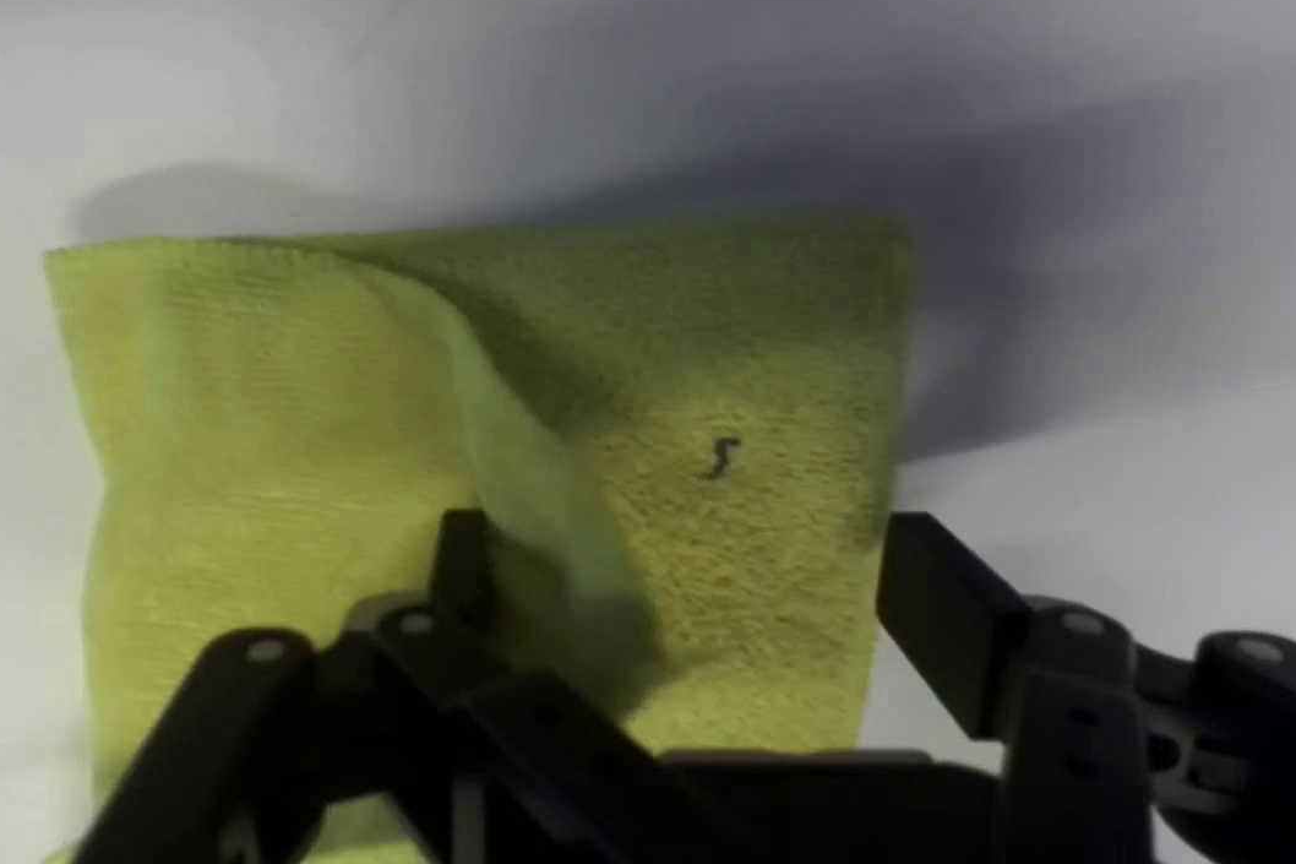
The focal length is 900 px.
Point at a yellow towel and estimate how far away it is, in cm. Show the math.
Position in the image: (344, 384)
Opposite edges: (101, 518), (889, 467)
Size in pixels = √((889 - 101)² + (518 - 467)²) = 790 px
Actual size ≈ 15.1 cm
Distance from the camera = focal length × actual size / size in pixels = 900 × 15.1 / 790 = 17.2 cm
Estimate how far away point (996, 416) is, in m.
0.17
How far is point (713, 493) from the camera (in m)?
0.17
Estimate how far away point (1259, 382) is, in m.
0.17
